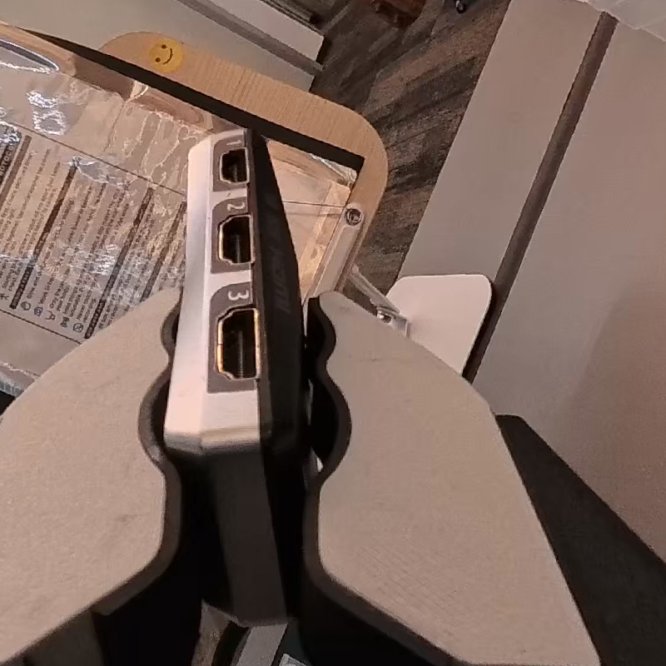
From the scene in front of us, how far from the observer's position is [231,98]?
0.483m

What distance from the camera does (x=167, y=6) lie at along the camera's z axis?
3995 millimetres

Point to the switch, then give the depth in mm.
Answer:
[241, 376], 91 mm

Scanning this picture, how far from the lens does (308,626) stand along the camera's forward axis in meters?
0.076

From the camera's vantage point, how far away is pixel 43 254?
0.456 m

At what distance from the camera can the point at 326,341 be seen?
112 millimetres

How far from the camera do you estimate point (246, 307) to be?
0.097 m

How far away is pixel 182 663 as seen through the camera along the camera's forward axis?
7.7 cm
